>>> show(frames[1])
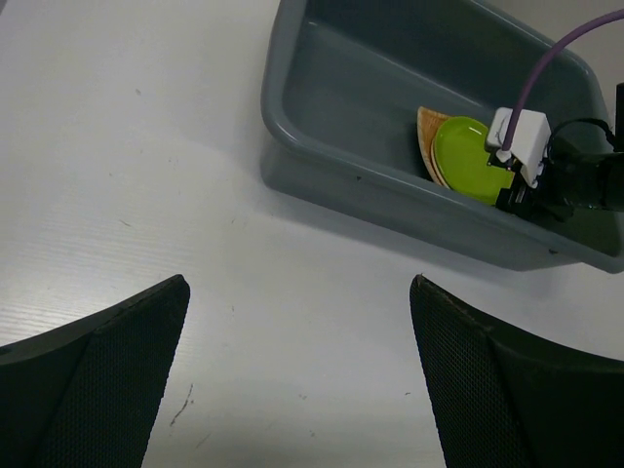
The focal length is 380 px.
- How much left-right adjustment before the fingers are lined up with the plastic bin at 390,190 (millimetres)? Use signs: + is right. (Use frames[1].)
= 87
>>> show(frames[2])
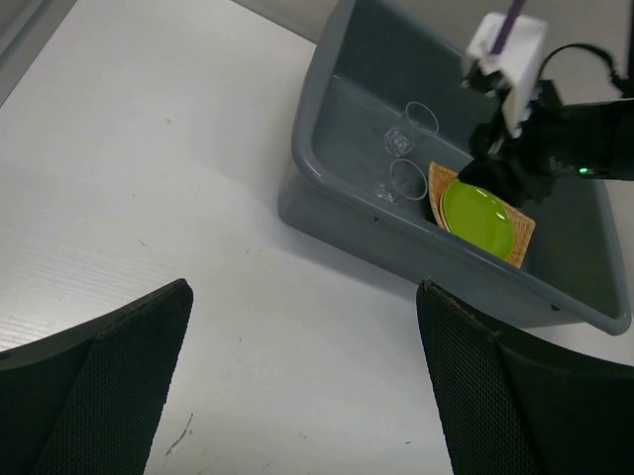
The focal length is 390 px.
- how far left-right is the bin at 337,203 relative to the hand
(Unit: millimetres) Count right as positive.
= 25
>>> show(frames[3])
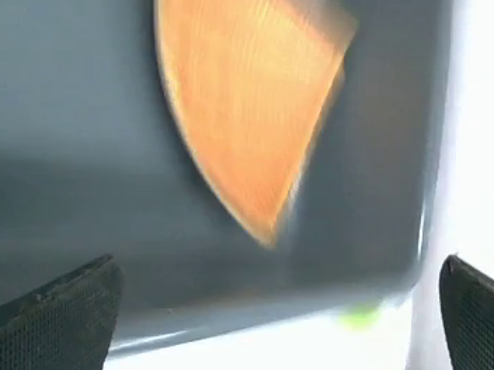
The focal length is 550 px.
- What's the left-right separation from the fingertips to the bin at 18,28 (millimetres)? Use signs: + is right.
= -177
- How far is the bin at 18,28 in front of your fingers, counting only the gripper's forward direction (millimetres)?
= 227
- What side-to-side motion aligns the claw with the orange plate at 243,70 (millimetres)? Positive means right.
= -47
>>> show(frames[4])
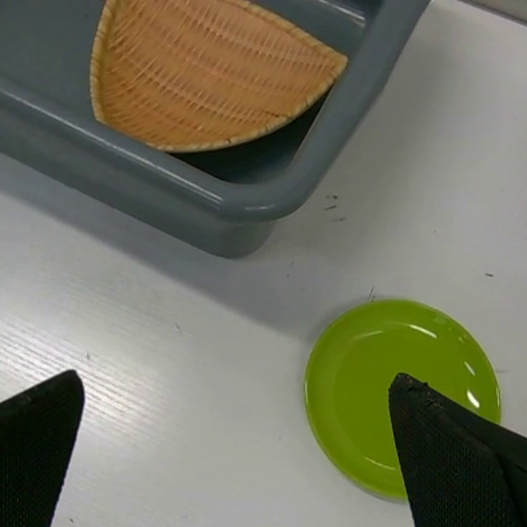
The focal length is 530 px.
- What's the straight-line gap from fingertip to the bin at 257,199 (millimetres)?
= 164
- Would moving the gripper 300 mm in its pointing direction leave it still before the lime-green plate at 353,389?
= no
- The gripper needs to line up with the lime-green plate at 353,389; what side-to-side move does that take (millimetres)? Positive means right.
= 80
